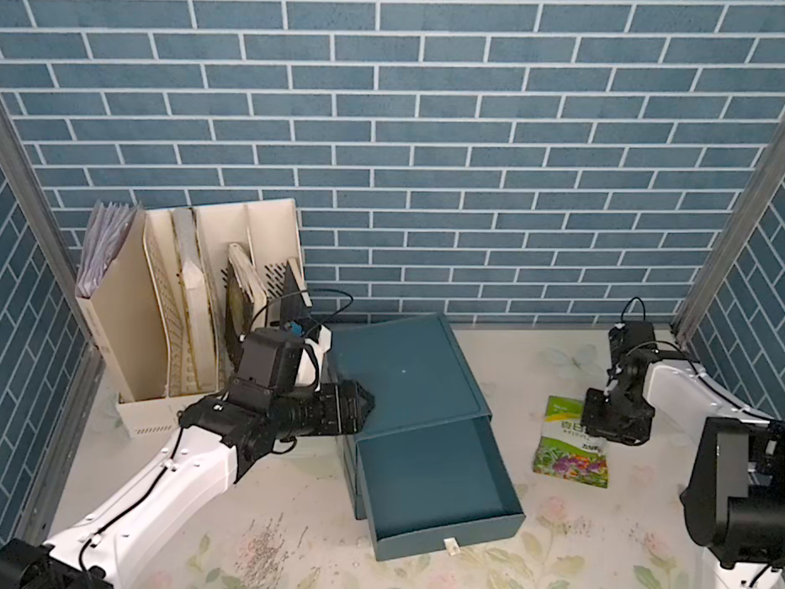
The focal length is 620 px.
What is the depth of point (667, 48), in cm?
86.7
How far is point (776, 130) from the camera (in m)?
0.961
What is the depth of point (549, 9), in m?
0.825
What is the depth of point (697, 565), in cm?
61.7
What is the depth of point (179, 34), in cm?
85.2
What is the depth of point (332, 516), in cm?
97.6
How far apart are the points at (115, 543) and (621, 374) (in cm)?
64.4
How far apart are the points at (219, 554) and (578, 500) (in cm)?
57.0
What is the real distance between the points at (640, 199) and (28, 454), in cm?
112.5
